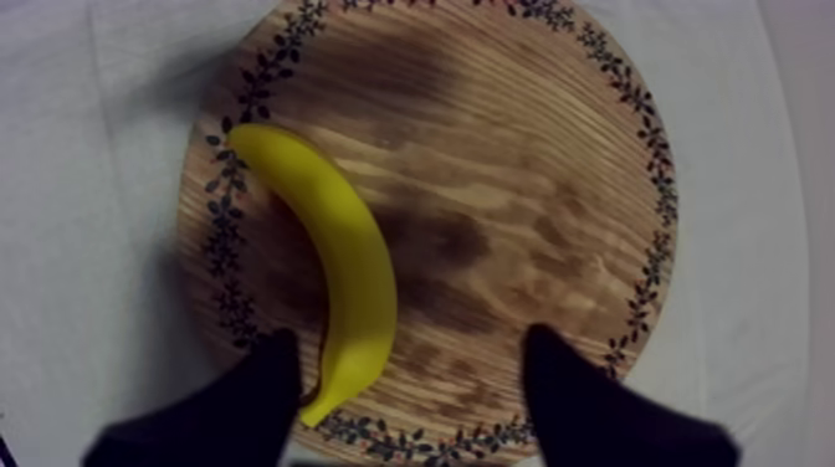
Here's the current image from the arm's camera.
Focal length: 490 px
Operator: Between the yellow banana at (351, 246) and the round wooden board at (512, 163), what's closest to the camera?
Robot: yellow banana
